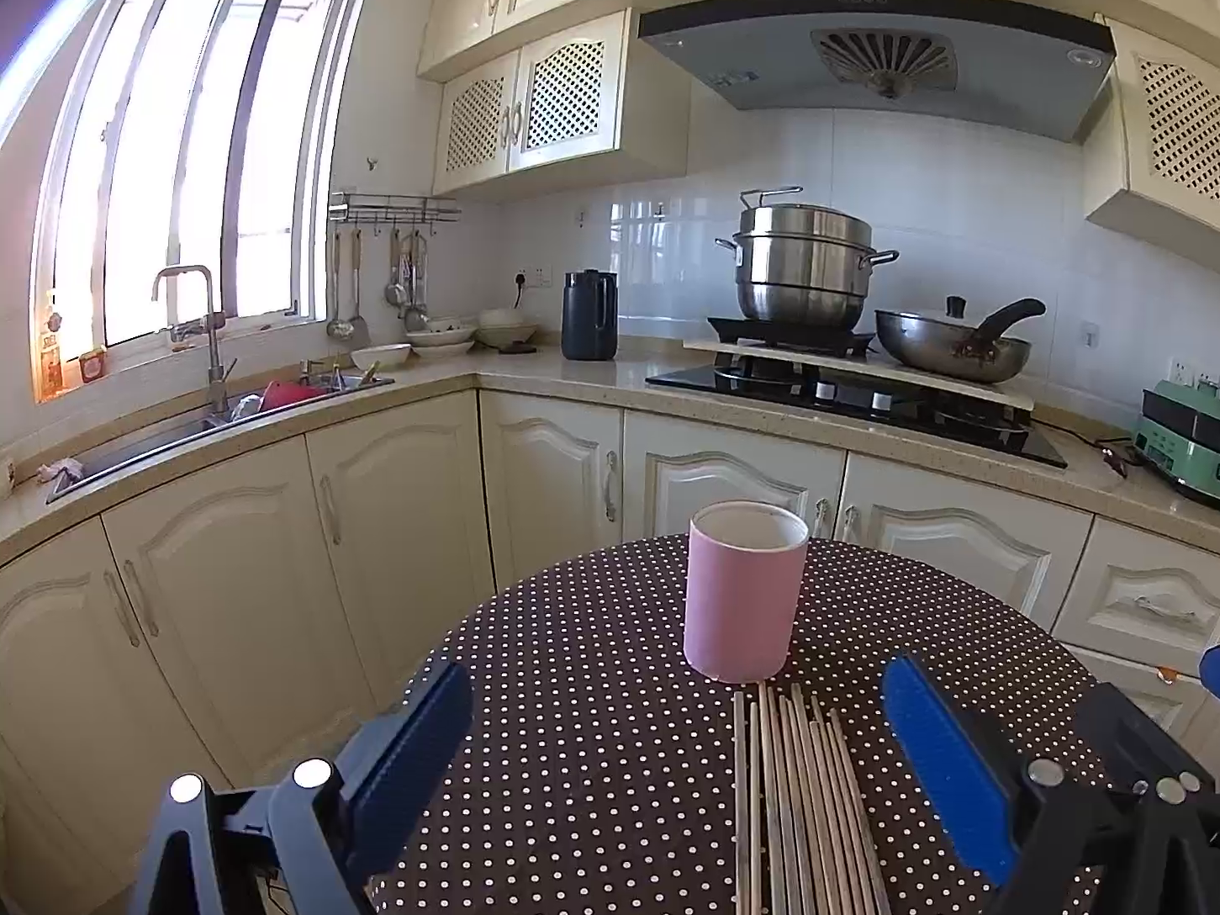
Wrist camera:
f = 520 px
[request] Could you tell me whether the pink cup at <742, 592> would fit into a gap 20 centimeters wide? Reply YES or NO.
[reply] YES
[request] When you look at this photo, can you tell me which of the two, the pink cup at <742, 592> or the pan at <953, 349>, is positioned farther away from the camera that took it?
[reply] The pan
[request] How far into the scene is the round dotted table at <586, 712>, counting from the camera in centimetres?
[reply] Roughly 32.5 centimeters
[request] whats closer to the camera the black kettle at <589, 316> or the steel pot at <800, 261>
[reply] The steel pot
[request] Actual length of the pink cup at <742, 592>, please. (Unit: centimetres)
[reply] Roughly 13.6 centimeters
